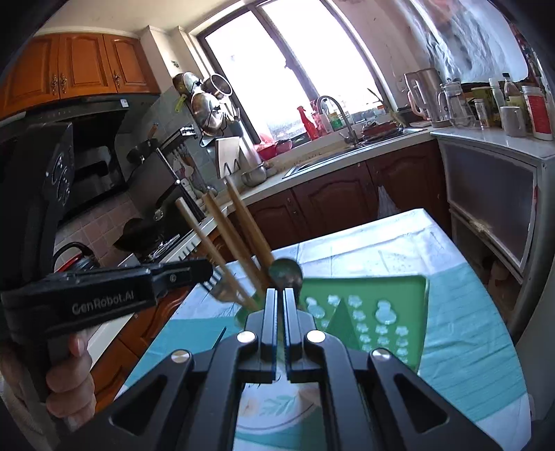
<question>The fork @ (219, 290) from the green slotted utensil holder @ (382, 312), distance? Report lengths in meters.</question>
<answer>~0.118 m</answer>
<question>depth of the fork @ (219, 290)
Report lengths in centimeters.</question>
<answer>~15.6 cm</answer>
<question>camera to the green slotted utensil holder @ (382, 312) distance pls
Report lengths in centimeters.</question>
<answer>~11.9 cm</answer>
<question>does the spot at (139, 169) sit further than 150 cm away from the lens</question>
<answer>No</answer>
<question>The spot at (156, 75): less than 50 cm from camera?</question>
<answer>No</answer>
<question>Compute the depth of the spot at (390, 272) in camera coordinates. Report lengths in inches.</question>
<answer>~11.6 in</answer>
